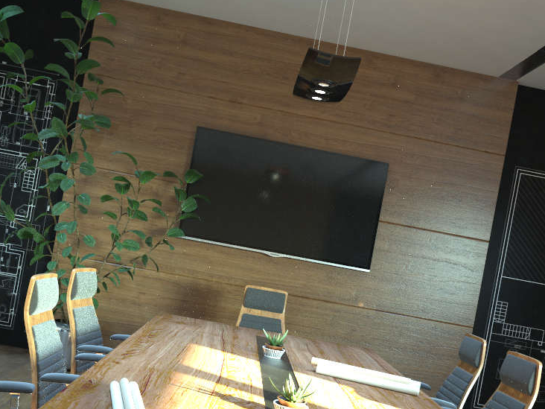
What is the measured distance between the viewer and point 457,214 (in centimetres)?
700

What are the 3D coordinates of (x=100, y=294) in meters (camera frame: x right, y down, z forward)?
(-1.77, 0.93, 6.78)

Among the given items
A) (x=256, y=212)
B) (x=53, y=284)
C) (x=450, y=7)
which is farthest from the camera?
(x=256, y=212)

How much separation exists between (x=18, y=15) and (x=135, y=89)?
56.3 inches

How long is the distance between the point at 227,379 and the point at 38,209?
440 cm

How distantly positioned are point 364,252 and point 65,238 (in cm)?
298

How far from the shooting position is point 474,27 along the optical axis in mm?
5901

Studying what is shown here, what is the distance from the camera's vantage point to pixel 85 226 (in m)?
6.82

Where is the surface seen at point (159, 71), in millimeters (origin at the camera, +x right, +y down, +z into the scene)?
(-1158, -1356, 6955)

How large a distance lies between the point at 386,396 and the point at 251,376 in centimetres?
74

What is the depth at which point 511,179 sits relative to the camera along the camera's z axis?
715 cm

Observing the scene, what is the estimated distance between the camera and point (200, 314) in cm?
681

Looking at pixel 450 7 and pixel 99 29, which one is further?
pixel 99 29

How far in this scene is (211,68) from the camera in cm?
698

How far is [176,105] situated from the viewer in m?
6.94

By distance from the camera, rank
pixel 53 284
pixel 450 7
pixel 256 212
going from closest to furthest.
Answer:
pixel 53 284 < pixel 450 7 < pixel 256 212

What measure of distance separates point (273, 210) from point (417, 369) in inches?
89.9

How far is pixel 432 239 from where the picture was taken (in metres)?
6.97

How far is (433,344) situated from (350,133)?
2.41 meters

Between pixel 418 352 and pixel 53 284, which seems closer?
pixel 53 284

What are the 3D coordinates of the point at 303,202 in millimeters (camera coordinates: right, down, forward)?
(321, -21, 6863)

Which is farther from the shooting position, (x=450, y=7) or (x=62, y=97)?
(x=62, y=97)

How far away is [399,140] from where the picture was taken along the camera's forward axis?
702 centimetres
